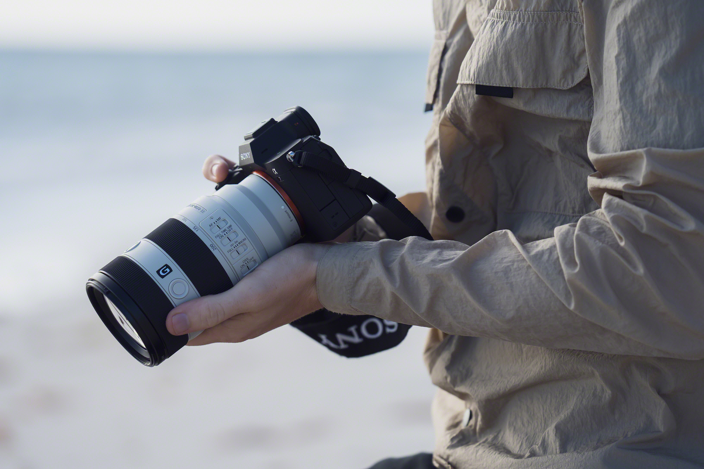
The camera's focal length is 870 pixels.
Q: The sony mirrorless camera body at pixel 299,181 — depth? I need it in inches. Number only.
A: 26.0
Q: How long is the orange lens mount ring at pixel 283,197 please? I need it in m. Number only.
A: 0.059
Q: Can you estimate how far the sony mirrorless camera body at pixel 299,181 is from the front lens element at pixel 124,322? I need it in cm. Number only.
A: 16.8
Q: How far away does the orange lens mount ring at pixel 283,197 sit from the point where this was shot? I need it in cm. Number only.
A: 66.1
